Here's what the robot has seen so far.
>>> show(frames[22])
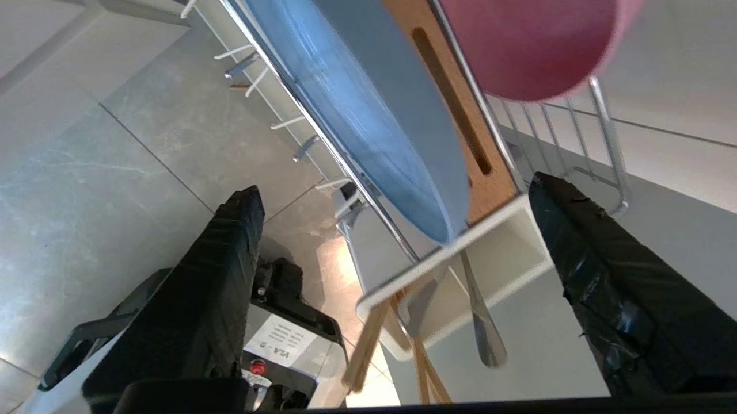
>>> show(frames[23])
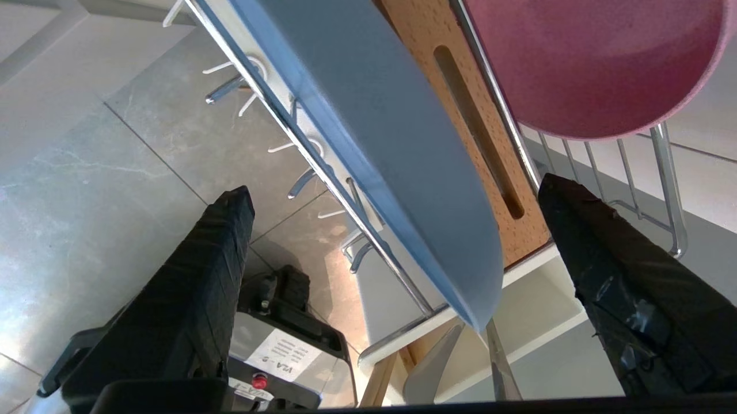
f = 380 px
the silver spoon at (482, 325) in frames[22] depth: 28.6cm
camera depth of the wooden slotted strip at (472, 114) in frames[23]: 20.0cm
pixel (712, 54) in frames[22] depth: 29.7cm
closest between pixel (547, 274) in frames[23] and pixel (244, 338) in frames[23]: pixel (547, 274) in frames[23]
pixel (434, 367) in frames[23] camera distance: 26.0cm
